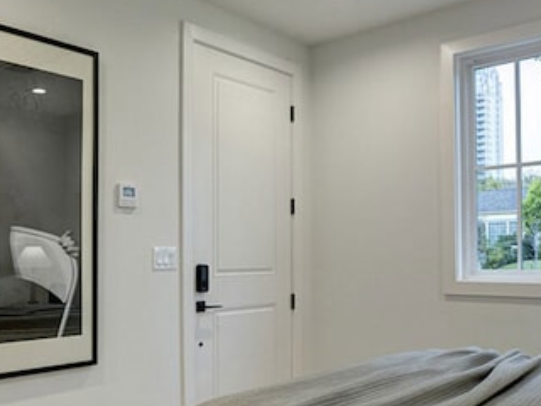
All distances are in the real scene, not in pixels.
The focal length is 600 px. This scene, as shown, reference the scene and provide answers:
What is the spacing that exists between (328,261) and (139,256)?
1.41m

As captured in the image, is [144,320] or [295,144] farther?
[295,144]

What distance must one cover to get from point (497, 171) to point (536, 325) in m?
0.88

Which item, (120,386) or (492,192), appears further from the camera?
(492,192)

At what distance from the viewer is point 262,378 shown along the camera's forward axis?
368 cm

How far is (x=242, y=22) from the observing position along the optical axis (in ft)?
12.3

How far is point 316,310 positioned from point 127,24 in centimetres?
211

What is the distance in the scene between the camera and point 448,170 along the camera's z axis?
350cm

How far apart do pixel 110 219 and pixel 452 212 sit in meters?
1.88

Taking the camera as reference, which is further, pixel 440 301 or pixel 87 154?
pixel 440 301

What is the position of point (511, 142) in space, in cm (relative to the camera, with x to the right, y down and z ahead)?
(133, -32, 346)

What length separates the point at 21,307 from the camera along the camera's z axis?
252 cm

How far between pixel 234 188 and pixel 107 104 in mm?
946

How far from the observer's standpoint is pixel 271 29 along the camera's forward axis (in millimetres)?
3930

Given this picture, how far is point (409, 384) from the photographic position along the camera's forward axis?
1.86 metres

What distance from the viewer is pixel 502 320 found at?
10.7 feet

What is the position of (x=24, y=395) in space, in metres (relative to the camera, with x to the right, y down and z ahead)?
(-1.07, 0.84, 2.53)

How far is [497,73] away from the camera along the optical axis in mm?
3559

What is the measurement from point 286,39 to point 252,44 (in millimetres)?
340

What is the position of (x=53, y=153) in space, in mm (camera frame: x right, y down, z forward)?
(-974, -218, 2723)

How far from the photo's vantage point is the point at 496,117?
139 inches
